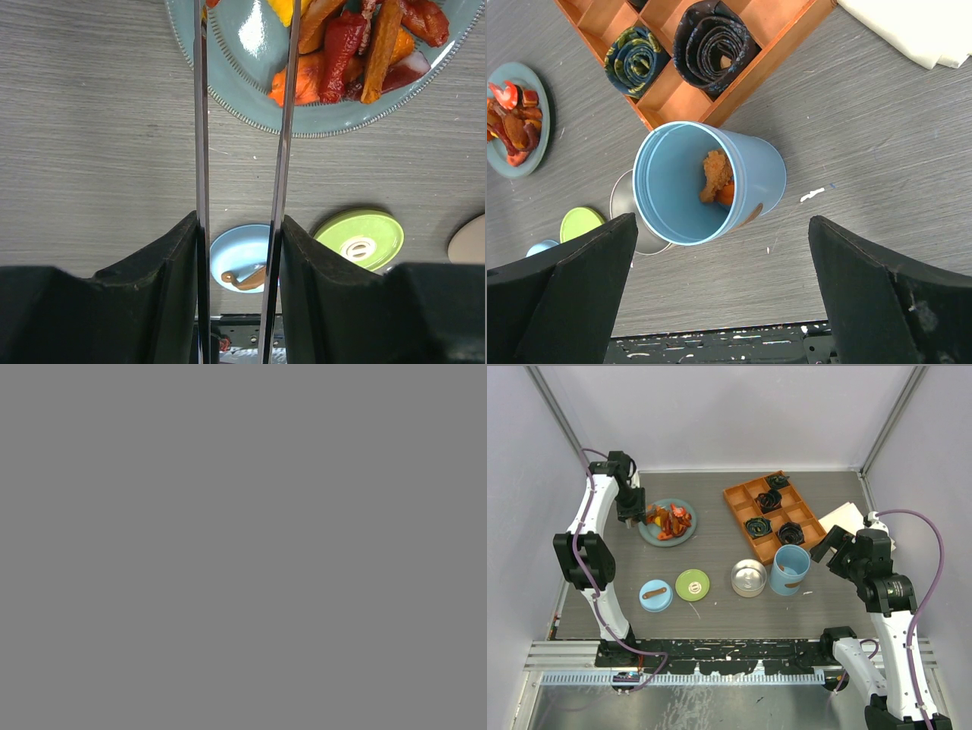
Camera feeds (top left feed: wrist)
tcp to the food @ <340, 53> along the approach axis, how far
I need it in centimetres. 10.3
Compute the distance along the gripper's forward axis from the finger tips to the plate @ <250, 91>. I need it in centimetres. 12.2
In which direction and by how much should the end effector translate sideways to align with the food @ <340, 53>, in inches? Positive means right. 2.5
